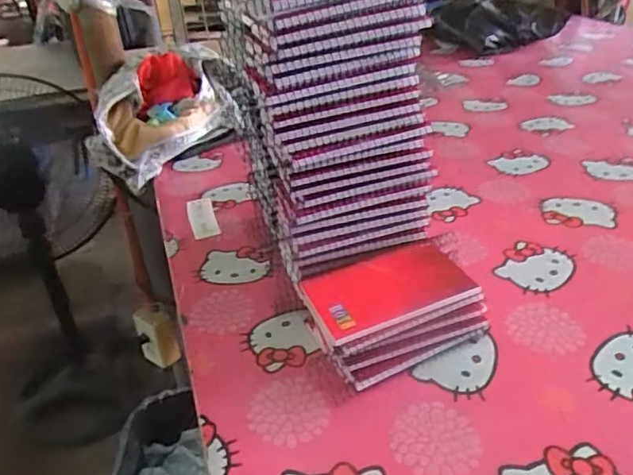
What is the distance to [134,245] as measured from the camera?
117.1 cm

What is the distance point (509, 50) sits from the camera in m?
1.29

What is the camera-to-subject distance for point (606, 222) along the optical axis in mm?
632

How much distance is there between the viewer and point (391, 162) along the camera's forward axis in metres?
0.51

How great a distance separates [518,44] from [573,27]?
1.030 ft

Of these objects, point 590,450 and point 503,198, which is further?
point 503,198

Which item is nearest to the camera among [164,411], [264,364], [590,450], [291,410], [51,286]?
[590,450]

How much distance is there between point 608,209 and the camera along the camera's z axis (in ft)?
2.15

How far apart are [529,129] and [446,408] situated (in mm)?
604

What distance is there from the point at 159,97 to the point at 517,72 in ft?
2.33

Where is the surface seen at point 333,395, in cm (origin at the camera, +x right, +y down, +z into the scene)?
(1.3, 12.5, 44.8)

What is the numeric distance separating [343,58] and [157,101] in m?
0.60

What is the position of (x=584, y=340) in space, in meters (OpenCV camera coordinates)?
(0.227, 0.087, 0.475)

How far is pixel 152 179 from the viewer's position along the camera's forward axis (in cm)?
86.2

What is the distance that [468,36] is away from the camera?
140.5cm

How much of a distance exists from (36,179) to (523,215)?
1.07 meters

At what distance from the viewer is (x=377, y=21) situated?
0.44 meters

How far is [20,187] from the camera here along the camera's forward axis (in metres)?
1.30

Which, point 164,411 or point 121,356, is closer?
point 164,411

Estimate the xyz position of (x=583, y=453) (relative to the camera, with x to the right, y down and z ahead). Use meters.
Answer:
(0.183, 0.148, 0.384)

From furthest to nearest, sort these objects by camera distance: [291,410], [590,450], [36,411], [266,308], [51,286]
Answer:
[36,411] > [51,286] > [266,308] > [291,410] > [590,450]

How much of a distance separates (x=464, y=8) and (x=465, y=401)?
1.24 m

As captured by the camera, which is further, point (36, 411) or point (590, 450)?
point (36, 411)
